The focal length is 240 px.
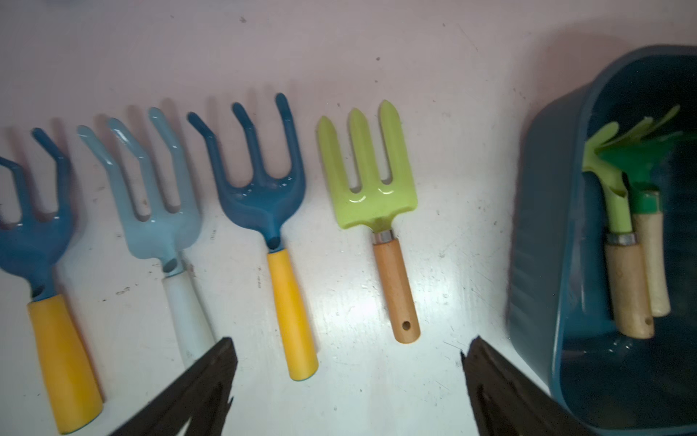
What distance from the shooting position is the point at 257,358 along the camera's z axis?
21.9cm

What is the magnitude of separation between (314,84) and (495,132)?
159 mm

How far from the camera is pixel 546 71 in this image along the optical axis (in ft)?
0.687

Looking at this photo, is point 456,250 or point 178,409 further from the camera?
point 456,250

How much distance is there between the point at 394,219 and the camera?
0.709 feet

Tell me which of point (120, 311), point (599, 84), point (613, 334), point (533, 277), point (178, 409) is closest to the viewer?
point (178, 409)

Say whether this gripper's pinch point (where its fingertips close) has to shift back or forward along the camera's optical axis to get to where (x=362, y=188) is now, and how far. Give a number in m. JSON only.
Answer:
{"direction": "forward", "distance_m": 0.110}

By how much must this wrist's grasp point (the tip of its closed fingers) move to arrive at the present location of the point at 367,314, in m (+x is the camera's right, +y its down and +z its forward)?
(0.016, 0.035, 0.127)

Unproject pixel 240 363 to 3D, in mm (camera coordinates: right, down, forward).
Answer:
(-98, 125, 219)

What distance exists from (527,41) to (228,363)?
295mm

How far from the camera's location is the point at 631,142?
0.191 meters

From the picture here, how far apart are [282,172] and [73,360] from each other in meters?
0.220

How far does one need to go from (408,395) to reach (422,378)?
20mm

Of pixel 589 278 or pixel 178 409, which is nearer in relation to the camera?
pixel 178 409

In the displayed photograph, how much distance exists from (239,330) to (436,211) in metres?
0.201

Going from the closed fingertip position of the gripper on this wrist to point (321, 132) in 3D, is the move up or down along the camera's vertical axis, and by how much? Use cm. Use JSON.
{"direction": "up", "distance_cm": 11.4}

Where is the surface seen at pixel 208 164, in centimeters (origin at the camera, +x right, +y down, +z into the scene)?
(-11.6, -3.8, 20.0)

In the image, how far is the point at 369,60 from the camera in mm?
200

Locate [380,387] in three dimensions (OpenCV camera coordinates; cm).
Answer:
(3.0, 15.2, 22.9)

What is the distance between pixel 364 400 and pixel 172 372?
17.5 centimetres

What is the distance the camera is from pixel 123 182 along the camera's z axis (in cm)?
19.5

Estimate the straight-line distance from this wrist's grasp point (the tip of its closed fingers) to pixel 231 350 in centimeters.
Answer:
4.5

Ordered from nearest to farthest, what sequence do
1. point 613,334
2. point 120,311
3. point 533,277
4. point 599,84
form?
point 599,84, point 533,277, point 120,311, point 613,334

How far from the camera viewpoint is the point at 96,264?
0.664ft

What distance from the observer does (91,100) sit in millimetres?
190

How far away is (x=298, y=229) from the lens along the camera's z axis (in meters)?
0.211
